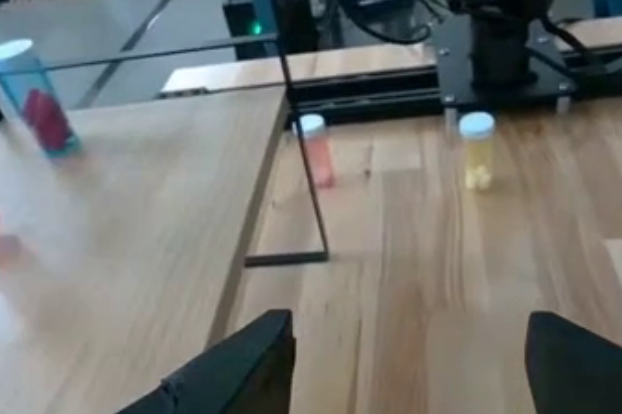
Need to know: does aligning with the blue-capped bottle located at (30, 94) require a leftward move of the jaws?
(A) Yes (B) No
A
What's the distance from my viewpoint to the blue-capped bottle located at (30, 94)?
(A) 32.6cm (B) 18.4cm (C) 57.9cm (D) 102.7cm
A
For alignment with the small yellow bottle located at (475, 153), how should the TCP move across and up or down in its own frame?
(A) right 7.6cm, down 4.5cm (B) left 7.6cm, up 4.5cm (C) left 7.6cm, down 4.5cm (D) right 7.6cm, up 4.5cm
A
